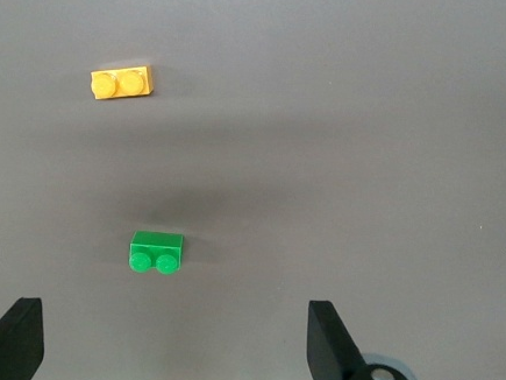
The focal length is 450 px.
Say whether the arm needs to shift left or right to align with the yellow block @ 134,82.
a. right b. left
b
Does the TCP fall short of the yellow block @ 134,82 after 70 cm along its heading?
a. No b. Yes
a
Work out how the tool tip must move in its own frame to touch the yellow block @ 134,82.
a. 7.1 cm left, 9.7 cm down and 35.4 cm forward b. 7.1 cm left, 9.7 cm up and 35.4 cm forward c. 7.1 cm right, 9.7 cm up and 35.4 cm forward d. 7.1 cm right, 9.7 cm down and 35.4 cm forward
b
